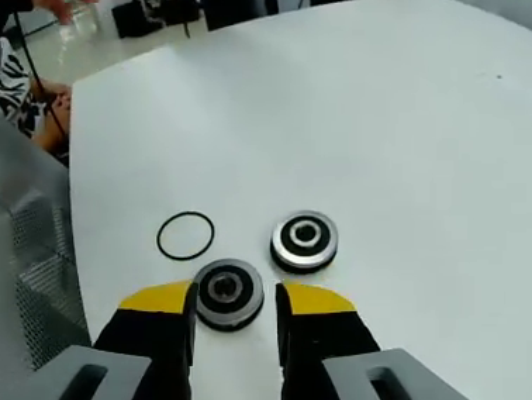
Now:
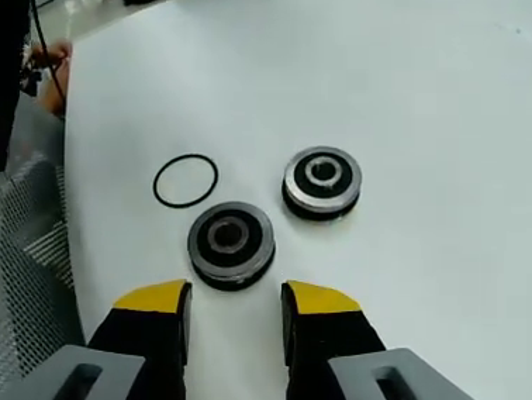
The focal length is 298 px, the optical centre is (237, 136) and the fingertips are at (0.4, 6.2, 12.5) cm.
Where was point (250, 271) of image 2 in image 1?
[244, 316]
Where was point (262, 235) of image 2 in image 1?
[253, 288]
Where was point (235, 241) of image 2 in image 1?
[231, 292]
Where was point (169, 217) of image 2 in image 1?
[172, 268]
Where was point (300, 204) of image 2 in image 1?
[285, 262]
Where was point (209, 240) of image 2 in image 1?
[208, 291]
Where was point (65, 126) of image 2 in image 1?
[69, 173]
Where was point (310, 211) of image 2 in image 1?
[294, 267]
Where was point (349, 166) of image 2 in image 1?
[328, 229]
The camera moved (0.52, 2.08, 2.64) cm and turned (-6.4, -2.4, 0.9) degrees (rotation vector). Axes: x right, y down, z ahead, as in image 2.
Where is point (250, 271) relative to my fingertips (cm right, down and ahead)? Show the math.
In image 1: (244, 316)
Lens distortion: too large to triangulate
Estimated depth ≈ 12.4 cm
Right of the camera ≈ 0.6 cm
Down from the camera ≈ 6.1 cm
From the fingertips = (right, down, depth) - fingertips = (0.6, 6.1, 12.4) - (0.4, 6.2, 12.5) = (0.2, -0.1, -0.1) cm
If I closed now, would that point be between the fingertips? yes
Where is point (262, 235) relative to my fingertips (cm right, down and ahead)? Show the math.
In image 1: (253, 288)
Lens distortion: too large to triangulate
Estimated depth ≈ 13.4 cm
Right of the camera ≈ 1.2 cm
Down from the camera ≈ 4.7 cm
From the fingertips = (right, down, depth) - fingertips = (1.2, 4.7, 13.4) - (0.4, 6.2, 12.5) = (0.8, -1.5, 0.9) cm
If I closed now, would that point be between the fingertips? maybe
